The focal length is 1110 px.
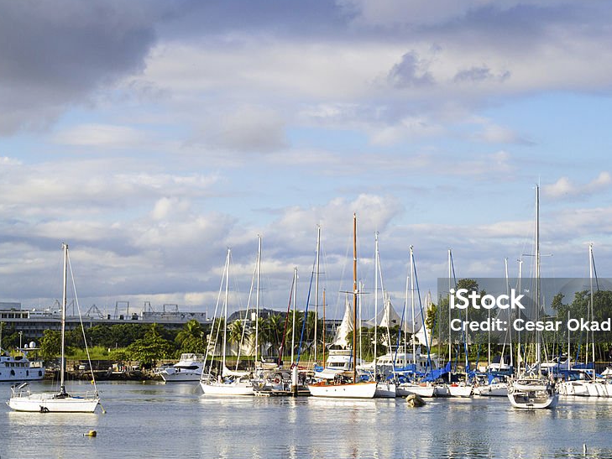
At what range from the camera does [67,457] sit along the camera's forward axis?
70.8 metres

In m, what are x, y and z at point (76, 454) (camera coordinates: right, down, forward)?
(-14.87, 14.61, 72.71)

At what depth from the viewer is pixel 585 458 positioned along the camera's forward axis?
70.8 metres

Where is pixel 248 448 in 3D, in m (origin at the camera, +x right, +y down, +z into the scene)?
(-3.94, 15.19, 77.07)

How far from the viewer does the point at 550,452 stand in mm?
74062

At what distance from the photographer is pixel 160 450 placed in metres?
76.1

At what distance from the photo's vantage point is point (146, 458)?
70880 millimetres

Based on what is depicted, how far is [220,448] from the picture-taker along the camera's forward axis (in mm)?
77027

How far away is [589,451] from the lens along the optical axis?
244 ft

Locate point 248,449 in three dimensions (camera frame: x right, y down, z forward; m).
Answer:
(-3.91, 15.14, 76.50)

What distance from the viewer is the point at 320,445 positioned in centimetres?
7829

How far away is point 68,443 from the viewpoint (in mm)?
79499
